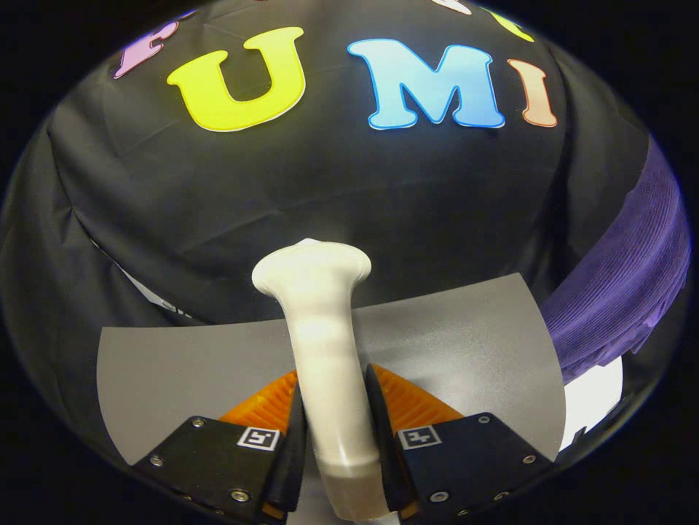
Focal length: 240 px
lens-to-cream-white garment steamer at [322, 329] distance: 134 millimeters.
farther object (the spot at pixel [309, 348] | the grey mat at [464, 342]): The grey mat at [464, 342].
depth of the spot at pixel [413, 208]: 641 millimeters.
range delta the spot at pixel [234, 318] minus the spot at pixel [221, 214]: 262 millimeters.
